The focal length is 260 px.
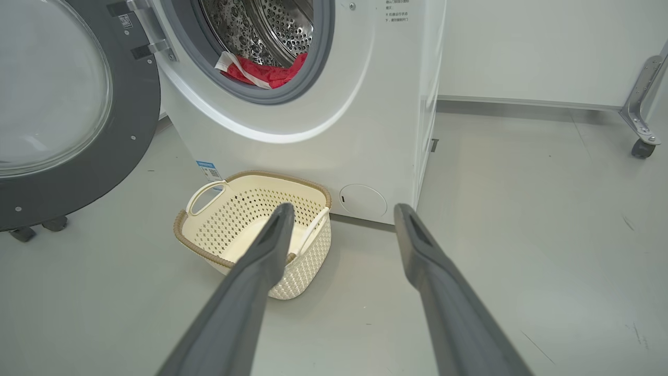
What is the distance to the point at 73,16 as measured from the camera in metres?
0.35

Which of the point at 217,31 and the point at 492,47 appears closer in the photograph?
the point at 217,31

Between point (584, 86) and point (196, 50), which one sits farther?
point (584, 86)

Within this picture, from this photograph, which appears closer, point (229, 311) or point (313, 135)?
point (229, 311)

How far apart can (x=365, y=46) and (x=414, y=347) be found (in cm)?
46.6

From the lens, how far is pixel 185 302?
53.0 cm

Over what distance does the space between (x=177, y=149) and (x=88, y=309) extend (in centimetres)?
71.9

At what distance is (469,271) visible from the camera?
0.49 m

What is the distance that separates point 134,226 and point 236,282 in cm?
87.2

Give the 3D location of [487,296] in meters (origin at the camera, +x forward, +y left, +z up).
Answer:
(0.451, -0.275, -0.160)

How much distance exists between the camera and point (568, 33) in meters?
0.65

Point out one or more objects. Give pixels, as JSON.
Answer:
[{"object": "drum", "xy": [282, 21]}]

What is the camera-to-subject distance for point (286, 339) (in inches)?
17.68

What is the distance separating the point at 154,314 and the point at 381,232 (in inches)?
20.22

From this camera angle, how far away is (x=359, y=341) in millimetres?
430

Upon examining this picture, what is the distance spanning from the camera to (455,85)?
842mm

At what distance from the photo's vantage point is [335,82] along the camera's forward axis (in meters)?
0.42

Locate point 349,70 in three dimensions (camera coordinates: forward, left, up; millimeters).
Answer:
(393, -24, 212)
